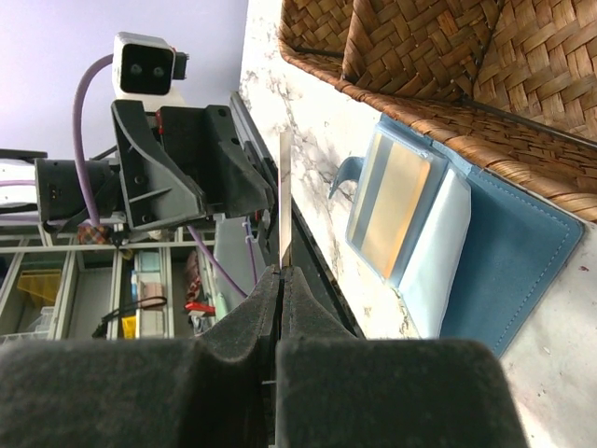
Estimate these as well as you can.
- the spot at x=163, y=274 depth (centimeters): 266
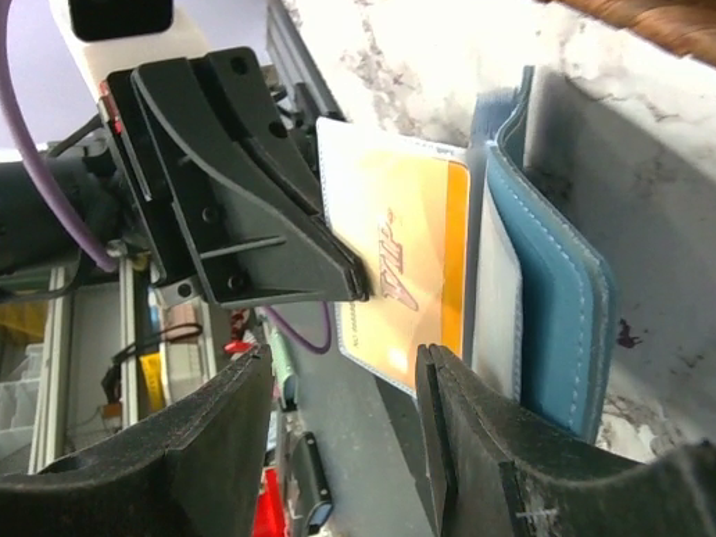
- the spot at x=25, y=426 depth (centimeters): 217
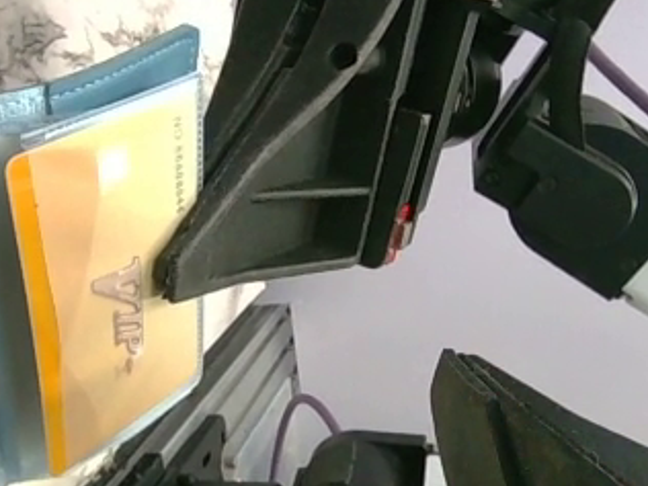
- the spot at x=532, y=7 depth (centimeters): 30
